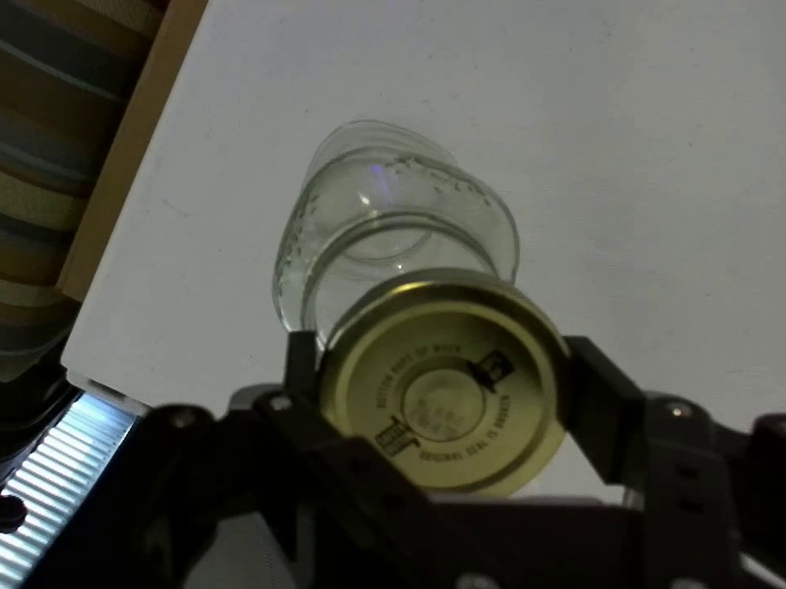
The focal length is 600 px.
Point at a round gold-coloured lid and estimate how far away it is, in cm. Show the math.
Position in the image: (444, 358)
Endpoints: (352, 307), (556, 449)
Size in the image = sqrt((556 - 352)^2 + (449 - 307)^2) = 249 px
True size: about 6.2 cm
Distance = focal length * true size / size in the image = 600 * 6.2 / 249 = 14.9 cm
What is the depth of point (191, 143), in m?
0.327
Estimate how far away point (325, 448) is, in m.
0.099
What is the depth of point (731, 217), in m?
0.334
